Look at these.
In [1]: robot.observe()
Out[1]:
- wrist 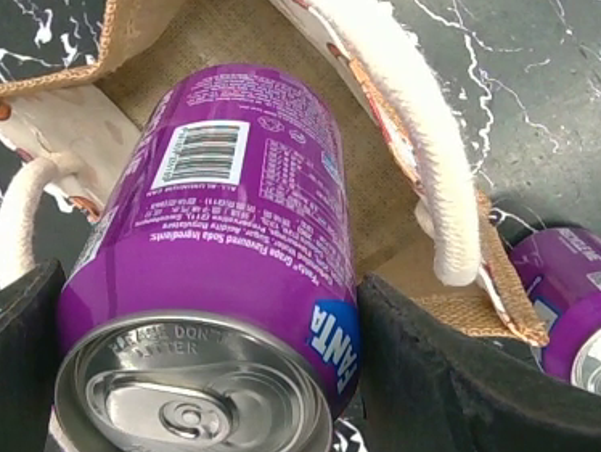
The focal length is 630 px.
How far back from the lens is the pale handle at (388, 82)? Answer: around 12.2cm
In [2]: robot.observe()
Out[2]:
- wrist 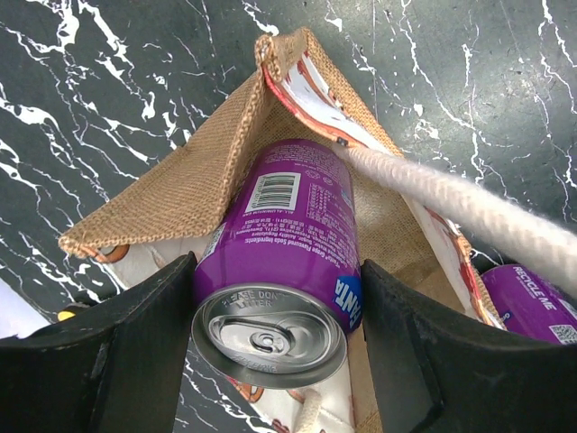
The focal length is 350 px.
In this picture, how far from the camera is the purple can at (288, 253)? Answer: around 11.2cm
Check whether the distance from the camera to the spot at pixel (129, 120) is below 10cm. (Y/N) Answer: N
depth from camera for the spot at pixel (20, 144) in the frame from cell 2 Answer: around 30.4cm
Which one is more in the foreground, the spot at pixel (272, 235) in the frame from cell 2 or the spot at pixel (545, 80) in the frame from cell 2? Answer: the spot at pixel (272, 235) in the frame from cell 2
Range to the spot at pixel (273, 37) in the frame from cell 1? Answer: around 35.8cm
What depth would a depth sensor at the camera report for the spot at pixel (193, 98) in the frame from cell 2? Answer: around 27.0cm
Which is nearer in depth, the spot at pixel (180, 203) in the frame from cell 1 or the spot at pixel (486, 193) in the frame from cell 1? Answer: the spot at pixel (180, 203) in the frame from cell 1
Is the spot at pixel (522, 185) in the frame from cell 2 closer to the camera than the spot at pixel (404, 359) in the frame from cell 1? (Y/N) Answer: N
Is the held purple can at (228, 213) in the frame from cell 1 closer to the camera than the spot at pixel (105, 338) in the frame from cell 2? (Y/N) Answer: N
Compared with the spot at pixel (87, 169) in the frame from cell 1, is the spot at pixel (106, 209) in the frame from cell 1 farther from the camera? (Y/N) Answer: N
